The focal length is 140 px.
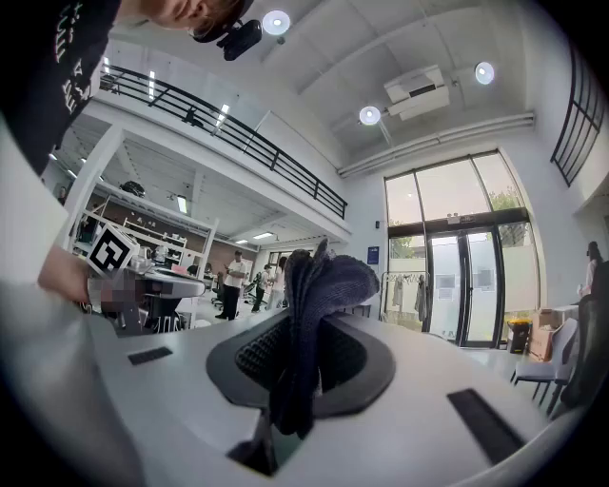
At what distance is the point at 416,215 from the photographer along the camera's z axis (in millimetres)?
2995

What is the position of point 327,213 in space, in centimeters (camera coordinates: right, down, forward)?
(52.8, -59.6, 327.3)

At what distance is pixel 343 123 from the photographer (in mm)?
3671

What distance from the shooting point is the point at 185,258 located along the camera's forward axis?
5.26m

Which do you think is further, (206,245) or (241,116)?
(241,116)

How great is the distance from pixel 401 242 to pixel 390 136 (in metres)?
3.33

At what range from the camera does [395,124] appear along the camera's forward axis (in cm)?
316.4

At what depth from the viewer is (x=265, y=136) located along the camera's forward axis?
9.404ft

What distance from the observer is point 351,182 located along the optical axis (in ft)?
15.01

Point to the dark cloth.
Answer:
(322, 281)

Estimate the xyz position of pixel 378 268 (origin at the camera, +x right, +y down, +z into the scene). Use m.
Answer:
(1.714, 0.689, 3.125)

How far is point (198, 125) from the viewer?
183.0 centimetres

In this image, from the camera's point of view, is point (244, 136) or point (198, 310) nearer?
point (244, 136)

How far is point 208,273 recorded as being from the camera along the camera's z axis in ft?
19.05

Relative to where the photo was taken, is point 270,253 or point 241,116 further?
point 270,253

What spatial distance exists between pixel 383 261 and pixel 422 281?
97.0cm

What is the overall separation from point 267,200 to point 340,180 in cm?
312.3

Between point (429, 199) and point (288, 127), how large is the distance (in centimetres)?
411.7
